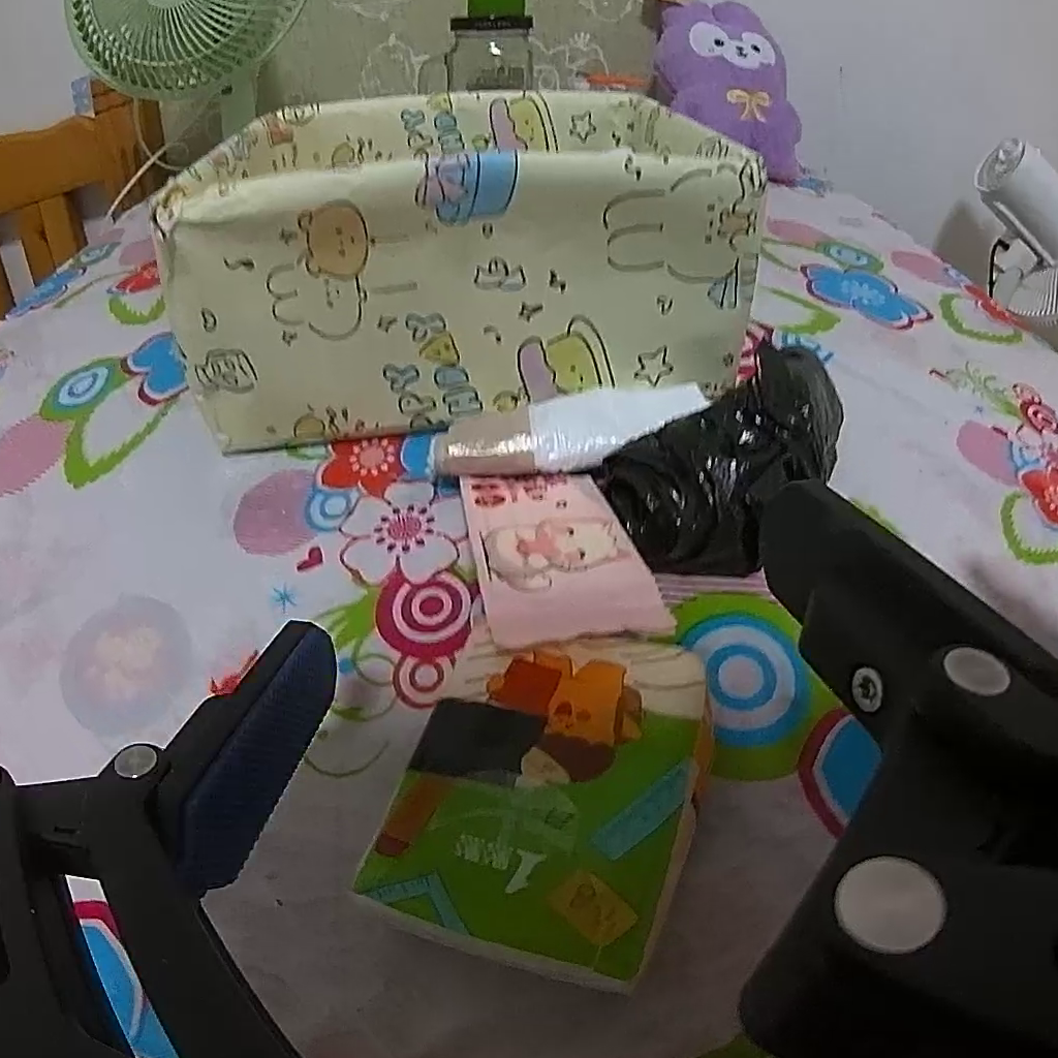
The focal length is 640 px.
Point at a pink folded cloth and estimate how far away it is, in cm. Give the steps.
Position in the image: (568, 562)
Edges: (477, 564), (635, 551)
Span in the image = √((635 − 477)² + (564 − 551)²) = 159 px
Actual span ≈ 3.8 cm
Depth = focal length × actual span ÷ span in the image = 640 × 3.8 ÷ 159 = 15.3 cm
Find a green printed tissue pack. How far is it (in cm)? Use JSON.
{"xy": [548, 820], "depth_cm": 10.0}
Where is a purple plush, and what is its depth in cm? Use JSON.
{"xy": [734, 71], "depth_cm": 51.8}
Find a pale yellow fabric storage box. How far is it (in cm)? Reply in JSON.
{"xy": [465, 262], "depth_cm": 18.3}
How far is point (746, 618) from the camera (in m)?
0.170
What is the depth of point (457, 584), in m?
0.174
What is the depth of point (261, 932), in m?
0.091
